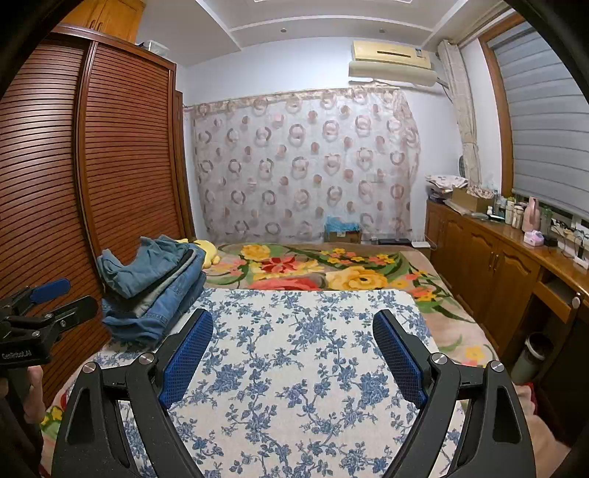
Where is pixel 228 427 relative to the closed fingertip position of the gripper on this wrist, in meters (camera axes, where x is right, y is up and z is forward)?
(-0.099, -0.224, 0.128)

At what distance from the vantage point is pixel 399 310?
49.6 centimetres

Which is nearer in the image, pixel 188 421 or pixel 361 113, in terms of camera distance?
pixel 188 421

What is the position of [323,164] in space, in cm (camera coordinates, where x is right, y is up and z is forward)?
(28.6, 85.8, 210.7)

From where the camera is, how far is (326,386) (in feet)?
1.079

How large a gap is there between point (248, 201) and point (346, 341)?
2.153 m

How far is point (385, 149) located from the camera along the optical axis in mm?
1913

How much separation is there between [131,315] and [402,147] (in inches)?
91.99

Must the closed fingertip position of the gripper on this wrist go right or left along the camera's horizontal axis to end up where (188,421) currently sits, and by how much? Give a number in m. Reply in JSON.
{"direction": "left", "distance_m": 0.167}

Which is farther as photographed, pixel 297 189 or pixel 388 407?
pixel 297 189

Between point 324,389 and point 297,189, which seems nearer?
point 324,389

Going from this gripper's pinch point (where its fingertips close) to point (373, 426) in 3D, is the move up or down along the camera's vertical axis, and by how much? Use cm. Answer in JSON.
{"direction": "down", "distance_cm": 21.3}

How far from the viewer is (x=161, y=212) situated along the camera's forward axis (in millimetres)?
1252

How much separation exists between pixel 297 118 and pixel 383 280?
1.737m

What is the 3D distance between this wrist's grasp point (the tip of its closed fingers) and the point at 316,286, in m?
1.009

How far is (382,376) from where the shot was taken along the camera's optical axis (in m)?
0.330

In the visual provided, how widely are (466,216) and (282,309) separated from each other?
1.608m

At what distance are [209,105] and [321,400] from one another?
2.735 meters

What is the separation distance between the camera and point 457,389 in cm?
5.6

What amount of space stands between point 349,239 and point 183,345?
2.042 metres

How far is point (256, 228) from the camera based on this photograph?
2.465 meters

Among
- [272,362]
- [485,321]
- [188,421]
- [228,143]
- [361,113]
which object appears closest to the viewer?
[188,421]

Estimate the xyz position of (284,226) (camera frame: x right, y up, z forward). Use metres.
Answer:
(-0.101, 0.276, 2.397)

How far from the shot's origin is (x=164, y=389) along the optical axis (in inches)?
2.57

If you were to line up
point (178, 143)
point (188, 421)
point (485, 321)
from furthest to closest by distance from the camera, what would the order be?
point (178, 143)
point (485, 321)
point (188, 421)

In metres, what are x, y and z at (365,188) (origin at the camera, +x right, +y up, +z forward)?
(0.698, 0.628, 2.108)

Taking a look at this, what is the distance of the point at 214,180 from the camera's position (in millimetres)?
2343
